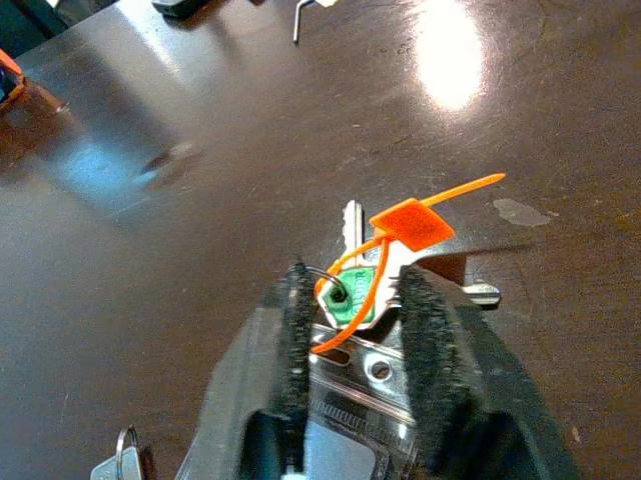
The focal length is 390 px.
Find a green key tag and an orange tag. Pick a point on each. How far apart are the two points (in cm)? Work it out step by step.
Green key tag: at (357, 279), depth: about 13.0 cm
Orange tag: at (413, 224), depth: about 11.9 cm
Gap in the image plane: about 2.4 cm
Depth gap = 13.0 - 11.9 = 1.1 cm
Total distance = sqrt(gap in the image plane^2 + depth gap^2) = sqrt(2.4^2 + 1.1^2) = 2.6 cm
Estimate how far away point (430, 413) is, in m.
0.079
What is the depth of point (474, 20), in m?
0.185
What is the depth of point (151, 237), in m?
0.198
